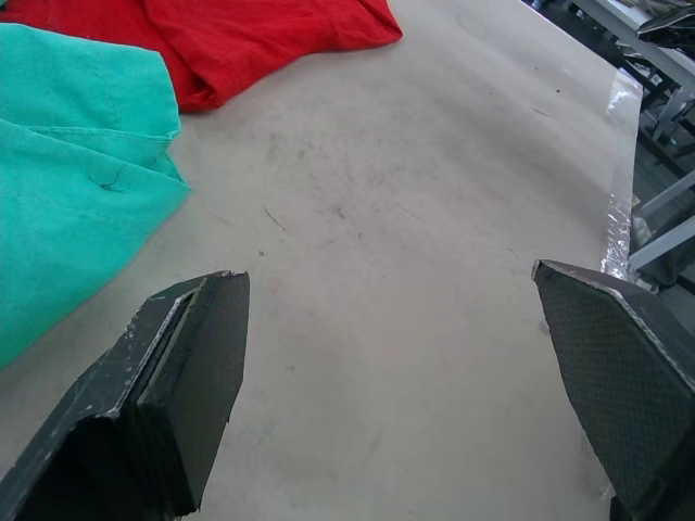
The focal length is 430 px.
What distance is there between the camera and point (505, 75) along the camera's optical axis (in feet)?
1.341

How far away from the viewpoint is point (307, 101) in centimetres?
25.6

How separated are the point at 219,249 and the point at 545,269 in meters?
0.120

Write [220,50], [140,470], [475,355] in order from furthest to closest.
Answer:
[220,50]
[475,355]
[140,470]

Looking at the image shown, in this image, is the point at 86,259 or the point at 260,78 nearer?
the point at 86,259

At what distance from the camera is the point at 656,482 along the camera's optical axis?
6.1cm

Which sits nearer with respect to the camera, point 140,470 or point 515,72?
point 140,470

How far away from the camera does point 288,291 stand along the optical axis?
17.0 centimetres

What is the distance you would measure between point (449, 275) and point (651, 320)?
0.479ft

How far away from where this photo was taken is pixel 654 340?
0.207ft

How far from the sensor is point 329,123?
9.89 inches

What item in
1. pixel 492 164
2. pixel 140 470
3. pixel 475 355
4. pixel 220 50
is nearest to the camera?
pixel 140 470

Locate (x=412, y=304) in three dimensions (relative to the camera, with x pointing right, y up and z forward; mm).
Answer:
(28, -20, 191)

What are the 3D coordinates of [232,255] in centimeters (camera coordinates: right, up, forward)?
(-4.6, 0.2, 16.9)

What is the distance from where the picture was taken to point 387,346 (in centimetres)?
17.1

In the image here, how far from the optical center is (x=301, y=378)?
14.9 centimetres

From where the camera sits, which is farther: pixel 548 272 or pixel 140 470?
pixel 548 272

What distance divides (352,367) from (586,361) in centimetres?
9.4

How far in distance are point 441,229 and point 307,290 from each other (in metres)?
0.093

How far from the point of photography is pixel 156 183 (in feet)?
0.513

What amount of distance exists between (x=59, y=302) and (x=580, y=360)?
0.132 m

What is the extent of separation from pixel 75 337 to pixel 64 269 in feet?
0.068

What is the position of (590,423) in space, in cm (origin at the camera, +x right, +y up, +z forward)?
(4.4, -3.0, 7.7)
